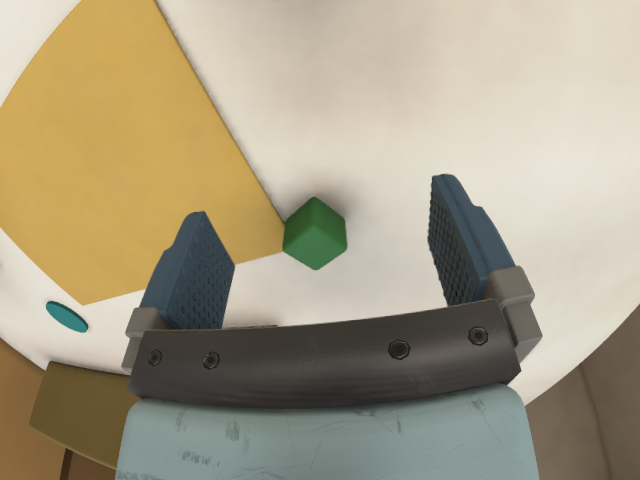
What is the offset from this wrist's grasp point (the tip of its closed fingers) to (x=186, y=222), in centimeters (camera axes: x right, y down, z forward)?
(-5.7, -0.1, -1.2)

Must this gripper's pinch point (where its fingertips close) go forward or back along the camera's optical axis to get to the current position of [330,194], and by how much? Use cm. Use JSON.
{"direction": "forward", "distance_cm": 8.1}

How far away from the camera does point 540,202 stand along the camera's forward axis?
21.2cm

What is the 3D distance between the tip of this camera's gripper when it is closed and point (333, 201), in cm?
8.8

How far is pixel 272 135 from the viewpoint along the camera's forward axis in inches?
7.07

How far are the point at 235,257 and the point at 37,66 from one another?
22.7 centimetres

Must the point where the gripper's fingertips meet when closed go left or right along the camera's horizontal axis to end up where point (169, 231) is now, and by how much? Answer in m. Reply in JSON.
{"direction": "left", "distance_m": 0.125}

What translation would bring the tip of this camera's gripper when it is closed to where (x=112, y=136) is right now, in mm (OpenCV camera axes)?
(-144, -65, 36)

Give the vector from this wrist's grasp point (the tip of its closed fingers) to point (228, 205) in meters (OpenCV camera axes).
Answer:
(-0.067, -0.019, 0.082)

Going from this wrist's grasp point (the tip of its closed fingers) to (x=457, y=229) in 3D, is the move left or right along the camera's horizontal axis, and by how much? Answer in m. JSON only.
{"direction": "right", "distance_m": 0.043}

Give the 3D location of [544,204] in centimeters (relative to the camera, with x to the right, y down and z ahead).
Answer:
(19.5, -3.1, 21.3)

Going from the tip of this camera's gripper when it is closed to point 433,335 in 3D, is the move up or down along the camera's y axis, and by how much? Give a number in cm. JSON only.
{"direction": "down", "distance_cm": 2.7}

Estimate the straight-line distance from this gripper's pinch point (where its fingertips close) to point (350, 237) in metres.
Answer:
0.11

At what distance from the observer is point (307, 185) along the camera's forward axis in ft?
0.68

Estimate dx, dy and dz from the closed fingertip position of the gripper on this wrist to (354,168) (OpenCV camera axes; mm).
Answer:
(22, -41, 66)

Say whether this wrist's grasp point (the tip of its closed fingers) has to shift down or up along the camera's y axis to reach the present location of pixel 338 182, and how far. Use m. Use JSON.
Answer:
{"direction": "up", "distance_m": 0.033}

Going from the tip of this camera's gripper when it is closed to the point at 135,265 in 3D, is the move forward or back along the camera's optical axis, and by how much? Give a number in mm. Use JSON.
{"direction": "forward", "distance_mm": 131}

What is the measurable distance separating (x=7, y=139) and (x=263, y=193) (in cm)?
24.5

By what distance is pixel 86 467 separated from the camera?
2.992 feet

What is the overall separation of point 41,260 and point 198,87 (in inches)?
12.43
